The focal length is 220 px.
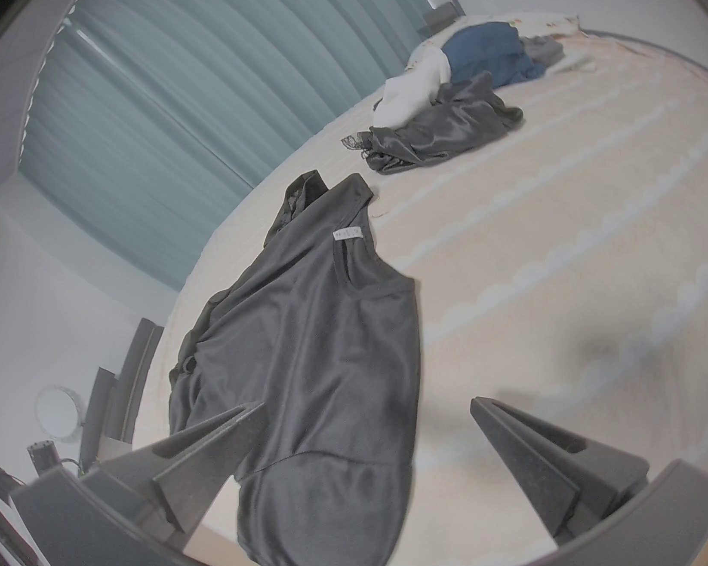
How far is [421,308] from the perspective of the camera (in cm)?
16.5

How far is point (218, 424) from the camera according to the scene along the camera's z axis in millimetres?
62

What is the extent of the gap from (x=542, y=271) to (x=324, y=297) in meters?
0.194

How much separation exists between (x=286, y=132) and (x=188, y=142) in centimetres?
71.4

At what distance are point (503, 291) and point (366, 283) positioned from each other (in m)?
0.119

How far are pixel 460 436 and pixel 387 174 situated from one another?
0.324 meters

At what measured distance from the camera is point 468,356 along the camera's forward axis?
0.125m

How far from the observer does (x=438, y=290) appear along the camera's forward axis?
16.4 cm

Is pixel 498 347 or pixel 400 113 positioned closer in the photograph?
pixel 498 347

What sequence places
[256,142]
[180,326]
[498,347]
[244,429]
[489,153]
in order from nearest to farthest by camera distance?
[244,429], [498,347], [489,153], [180,326], [256,142]

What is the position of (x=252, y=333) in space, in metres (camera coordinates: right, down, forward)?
(-0.142, 0.069, 0.292)

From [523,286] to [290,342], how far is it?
0.714 ft

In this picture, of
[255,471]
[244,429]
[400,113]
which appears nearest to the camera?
[244,429]

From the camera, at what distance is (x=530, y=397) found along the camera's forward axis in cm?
9.1

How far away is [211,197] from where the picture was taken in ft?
5.027

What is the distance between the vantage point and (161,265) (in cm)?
190.4

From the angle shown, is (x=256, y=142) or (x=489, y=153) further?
(x=256, y=142)

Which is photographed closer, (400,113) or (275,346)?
(275,346)

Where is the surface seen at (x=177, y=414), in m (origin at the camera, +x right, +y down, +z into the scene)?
(-0.360, 0.258, 0.336)

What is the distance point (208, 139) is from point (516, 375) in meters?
1.878

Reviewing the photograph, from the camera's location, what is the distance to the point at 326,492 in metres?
0.118

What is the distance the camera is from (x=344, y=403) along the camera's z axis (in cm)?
15.5

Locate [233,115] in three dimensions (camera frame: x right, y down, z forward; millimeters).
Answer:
(-788, -1090, 1152)
